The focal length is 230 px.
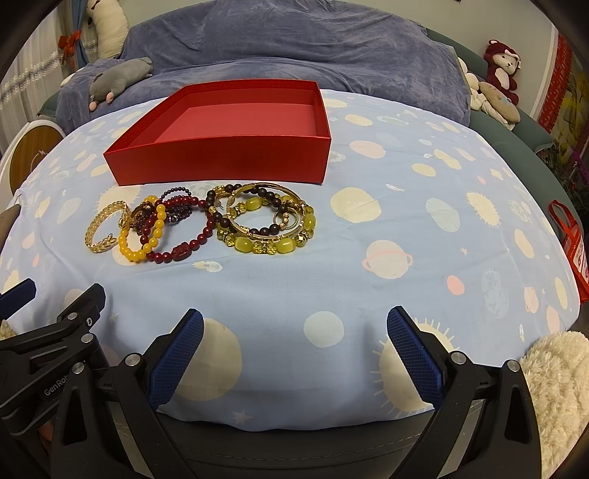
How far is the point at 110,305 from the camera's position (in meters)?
0.13

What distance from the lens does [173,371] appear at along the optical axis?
0.07m

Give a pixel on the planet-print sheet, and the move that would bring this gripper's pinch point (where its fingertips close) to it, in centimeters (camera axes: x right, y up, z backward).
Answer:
(405, 206), offset (10.6, 7.7, -7.4)

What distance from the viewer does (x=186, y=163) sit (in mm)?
189

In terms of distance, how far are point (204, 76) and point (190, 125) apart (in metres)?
0.75

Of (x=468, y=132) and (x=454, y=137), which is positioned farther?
(x=468, y=132)

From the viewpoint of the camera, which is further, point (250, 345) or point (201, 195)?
point (201, 195)

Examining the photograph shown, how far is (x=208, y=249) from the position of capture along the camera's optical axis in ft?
0.53

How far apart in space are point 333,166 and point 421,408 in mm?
234

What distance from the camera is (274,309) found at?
5.44 inches

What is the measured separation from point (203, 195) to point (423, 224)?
0.21m

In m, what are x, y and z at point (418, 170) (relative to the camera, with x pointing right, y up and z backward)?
(0.156, 0.099, -0.249)

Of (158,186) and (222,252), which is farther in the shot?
(158,186)

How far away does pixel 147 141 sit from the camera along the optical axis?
0.797 feet

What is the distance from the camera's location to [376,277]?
155 millimetres

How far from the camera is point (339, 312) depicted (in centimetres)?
13.9

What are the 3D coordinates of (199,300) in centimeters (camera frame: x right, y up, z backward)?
(-6.3, -3.4, -13.7)

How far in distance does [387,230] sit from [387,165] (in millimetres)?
112
